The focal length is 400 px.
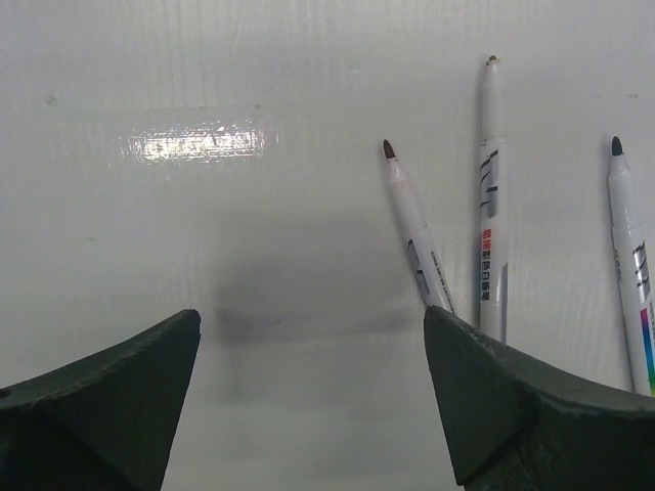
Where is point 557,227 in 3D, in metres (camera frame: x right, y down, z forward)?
(0.091, -0.009, 0.160)

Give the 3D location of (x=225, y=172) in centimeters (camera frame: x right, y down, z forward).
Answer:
(-4.1, -2.9, 15.1)

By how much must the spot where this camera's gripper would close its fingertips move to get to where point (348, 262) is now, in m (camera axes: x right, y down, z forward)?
(0.015, -0.019, 0.013)

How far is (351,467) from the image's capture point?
0.186 metres

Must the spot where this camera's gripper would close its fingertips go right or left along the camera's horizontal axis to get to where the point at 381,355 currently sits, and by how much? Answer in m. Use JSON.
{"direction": "right", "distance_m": 0.029}

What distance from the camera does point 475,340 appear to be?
107 millimetres

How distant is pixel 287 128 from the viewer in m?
0.147

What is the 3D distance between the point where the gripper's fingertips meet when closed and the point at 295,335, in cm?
2.4

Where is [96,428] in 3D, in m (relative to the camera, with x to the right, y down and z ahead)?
(-0.049, 0.037, 0.082)

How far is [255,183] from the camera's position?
152 mm

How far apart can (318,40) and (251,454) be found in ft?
0.582

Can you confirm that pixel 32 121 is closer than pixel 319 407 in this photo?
Yes

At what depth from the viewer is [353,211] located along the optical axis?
0.156m

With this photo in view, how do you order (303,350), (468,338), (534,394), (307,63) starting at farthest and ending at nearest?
(303,350) > (307,63) > (468,338) > (534,394)

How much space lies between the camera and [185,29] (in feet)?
0.453

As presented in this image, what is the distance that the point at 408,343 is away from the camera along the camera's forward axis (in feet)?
0.560

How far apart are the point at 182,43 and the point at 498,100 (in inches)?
4.56

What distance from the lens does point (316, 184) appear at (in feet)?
0.502

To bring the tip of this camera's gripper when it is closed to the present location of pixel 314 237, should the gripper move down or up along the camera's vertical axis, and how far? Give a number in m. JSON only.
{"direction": "up", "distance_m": 0.029}

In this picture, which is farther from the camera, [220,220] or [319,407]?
[319,407]

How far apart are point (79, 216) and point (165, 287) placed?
4.2 cm

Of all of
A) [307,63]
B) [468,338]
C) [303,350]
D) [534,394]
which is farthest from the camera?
[303,350]

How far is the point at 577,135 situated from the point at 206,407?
190 mm

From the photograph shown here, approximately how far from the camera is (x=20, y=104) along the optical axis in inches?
5.62

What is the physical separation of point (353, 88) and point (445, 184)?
1.98 inches

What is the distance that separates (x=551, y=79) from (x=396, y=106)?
58 millimetres

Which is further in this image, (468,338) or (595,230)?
(595,230)
